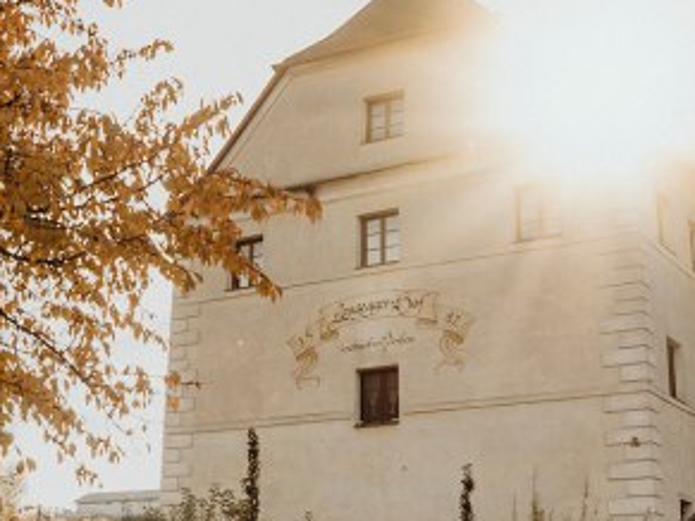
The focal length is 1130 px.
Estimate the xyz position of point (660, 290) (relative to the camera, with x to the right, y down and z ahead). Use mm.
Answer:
(6742, 659, 24896)

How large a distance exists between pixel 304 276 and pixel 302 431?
371 cm

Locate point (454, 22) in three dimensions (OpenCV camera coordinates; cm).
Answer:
(243, -544, 2617)

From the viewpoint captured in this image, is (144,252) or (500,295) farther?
(500,295)

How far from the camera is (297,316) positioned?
26.8m

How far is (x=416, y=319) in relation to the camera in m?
25.6

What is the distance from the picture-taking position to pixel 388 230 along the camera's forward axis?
2651cm

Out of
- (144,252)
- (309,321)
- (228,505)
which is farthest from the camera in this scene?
(309,321)

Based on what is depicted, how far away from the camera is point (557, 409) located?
23652 millimetres

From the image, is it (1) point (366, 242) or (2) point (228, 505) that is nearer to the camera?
(2) point (228, 505)

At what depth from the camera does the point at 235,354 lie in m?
27.5

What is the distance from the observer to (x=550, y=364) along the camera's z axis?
2400cm

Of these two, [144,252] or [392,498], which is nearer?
[144,252]

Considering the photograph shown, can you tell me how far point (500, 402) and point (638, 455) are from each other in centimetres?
307

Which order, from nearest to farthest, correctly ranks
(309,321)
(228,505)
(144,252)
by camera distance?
(144,252) → (228,505) → (309,321)

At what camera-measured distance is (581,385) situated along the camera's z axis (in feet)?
77.3

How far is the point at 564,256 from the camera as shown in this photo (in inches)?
964

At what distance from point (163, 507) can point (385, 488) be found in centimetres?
535

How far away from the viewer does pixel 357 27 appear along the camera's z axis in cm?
2815

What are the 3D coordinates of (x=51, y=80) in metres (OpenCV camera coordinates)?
(-1.82, -1.11, 6.82)

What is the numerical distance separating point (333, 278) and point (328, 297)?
0.47m

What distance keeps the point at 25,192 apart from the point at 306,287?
20.6m

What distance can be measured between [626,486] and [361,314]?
706 centimetres
